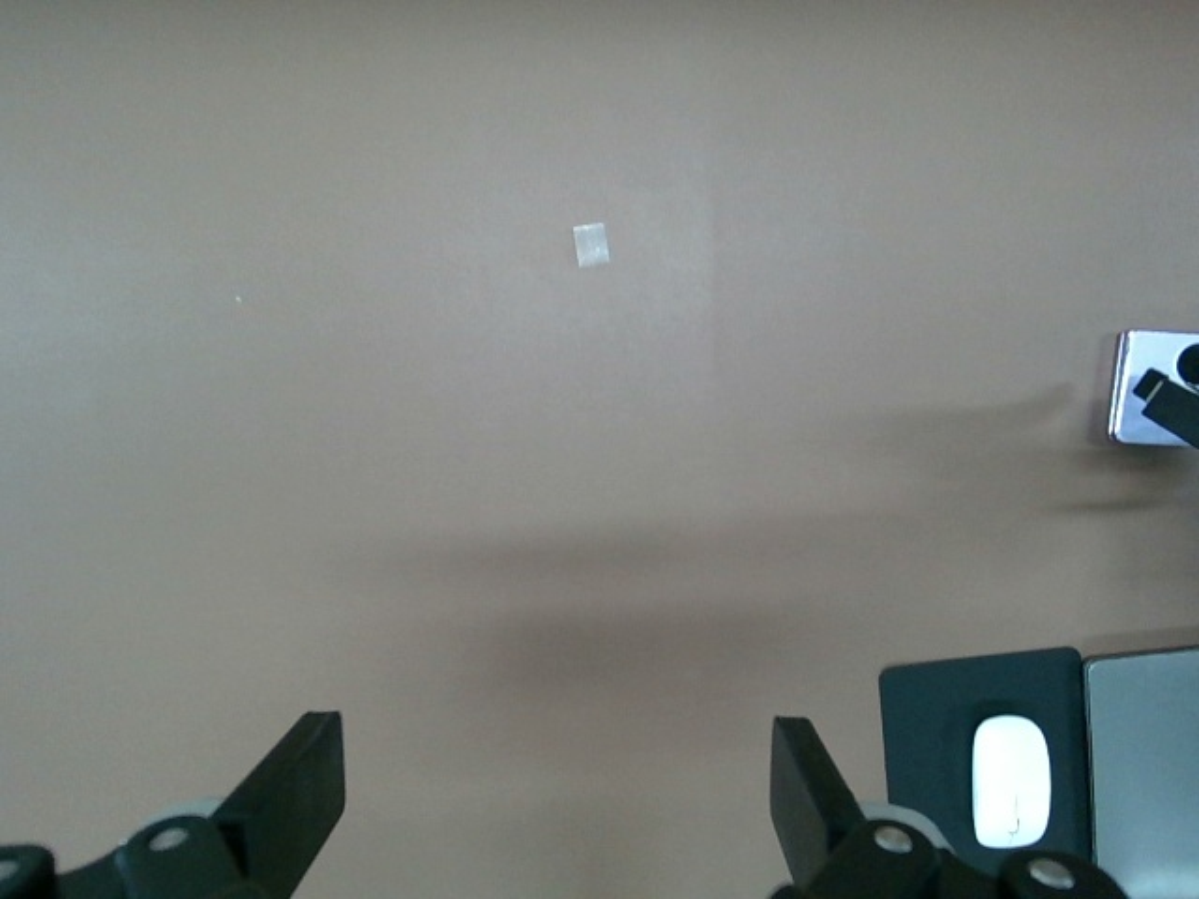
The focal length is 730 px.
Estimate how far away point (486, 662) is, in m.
0.595
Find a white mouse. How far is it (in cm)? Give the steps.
Location: (1008, 744)
Endpoints: (973, 781), (1050, 781)
Span in the image = 1050 - 973 = 77 px
Actual span: about 5.9 cm
Distance = focal length * actual span / span in the image = 730 * 5.9 / 77 = 55.9 cm
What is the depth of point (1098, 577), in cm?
57.2
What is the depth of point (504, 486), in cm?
57.7
